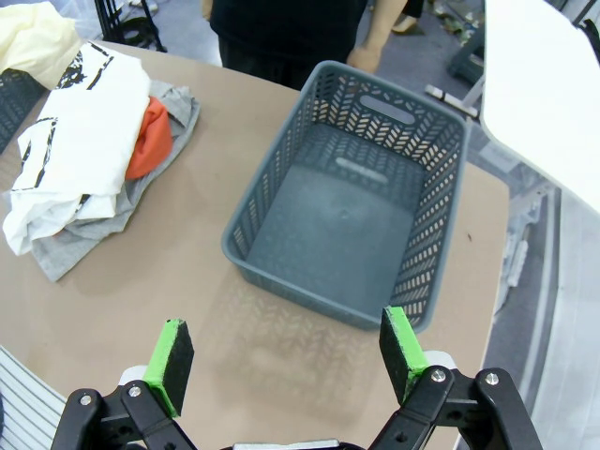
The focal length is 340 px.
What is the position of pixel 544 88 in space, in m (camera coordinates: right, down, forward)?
(0.665, -0.393, 0.696)

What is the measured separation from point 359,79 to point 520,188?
166.3 centimetres

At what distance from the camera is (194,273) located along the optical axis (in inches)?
16.97

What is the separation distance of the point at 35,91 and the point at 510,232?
1867mm

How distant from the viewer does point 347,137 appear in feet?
1.722

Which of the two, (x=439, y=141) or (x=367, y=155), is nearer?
(x=439, y=141)

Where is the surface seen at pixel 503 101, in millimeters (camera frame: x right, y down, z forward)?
(461, -297, 635)

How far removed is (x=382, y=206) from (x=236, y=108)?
0.282 meters

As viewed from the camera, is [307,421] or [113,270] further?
[113,270]

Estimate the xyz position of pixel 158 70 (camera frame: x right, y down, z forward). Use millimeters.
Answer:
(-262, -300, 545)

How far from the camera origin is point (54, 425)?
0.329 m

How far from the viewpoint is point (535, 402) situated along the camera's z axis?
120.5cm

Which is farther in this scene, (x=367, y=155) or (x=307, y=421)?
(x=367, y=155)

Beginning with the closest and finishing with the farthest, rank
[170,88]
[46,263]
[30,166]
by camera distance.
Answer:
[30,166] → [46,263] → [170,88]

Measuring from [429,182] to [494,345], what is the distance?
1278 millimetres

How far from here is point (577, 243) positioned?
1.373 meters

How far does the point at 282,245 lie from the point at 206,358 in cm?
17.8

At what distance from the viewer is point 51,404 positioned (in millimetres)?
340

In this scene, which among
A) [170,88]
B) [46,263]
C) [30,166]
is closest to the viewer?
[30,166]

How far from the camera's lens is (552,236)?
1.558 m

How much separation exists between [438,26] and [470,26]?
0.285 metres

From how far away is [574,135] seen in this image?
0.651 m

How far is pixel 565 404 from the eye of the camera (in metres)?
1.011
